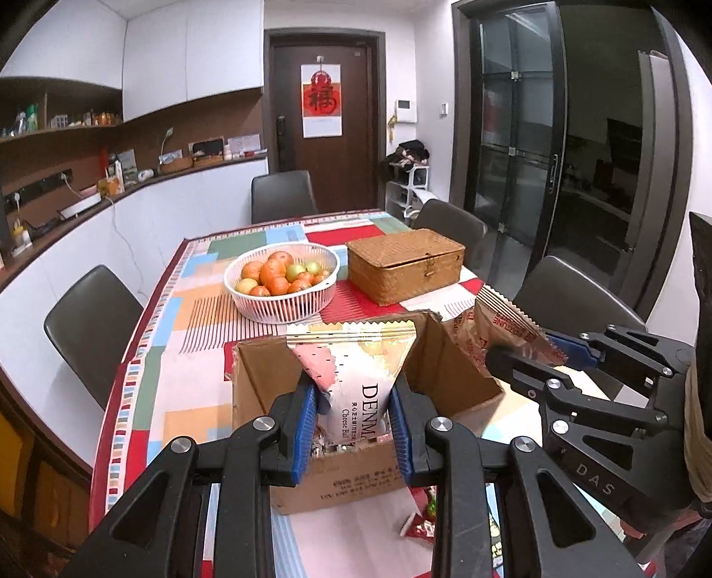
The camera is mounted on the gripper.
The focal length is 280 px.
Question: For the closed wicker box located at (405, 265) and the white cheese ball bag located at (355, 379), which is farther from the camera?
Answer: closed wicker box

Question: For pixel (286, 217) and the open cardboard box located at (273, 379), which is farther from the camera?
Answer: pixel (286, 217)

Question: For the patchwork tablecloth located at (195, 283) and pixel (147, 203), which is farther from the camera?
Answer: pixel (147, 203)

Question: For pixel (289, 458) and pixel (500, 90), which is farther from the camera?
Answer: pixel (500, 90)

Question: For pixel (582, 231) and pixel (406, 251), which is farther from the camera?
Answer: pixel (582, 231)

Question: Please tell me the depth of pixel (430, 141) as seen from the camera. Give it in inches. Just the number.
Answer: 77.2

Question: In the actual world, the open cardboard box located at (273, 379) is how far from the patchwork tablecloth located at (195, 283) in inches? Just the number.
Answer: 20.7

